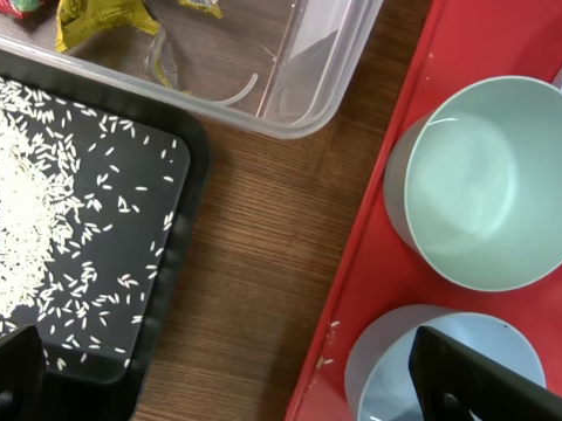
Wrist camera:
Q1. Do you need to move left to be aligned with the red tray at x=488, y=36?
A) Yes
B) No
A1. B)

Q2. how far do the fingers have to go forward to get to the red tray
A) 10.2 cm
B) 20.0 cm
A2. B)

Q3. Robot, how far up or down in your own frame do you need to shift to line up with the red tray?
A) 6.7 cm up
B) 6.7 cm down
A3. A)

